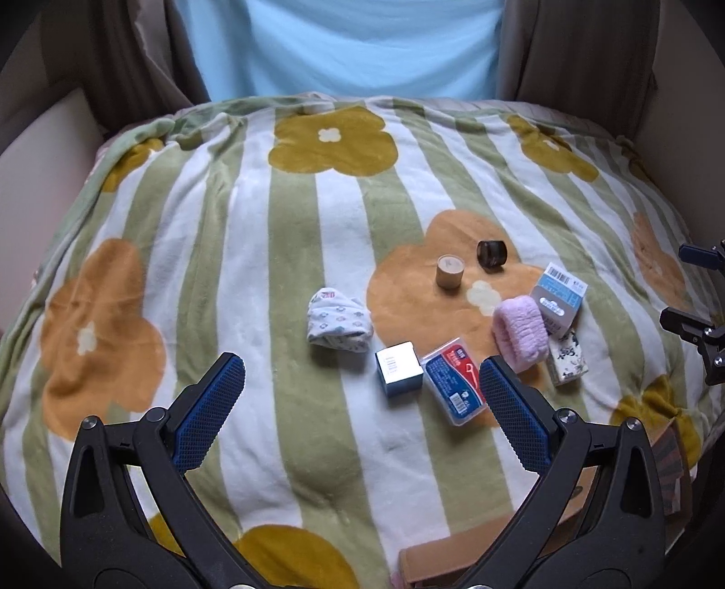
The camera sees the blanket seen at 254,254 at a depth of 355 millimeters.
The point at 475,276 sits 340 millimeters from the camera.
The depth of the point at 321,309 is 293 millimeters.
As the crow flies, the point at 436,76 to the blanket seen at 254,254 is 787 millimeters.
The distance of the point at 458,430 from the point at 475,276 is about 191 millimeters.
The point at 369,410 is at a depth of 260 millimeters.
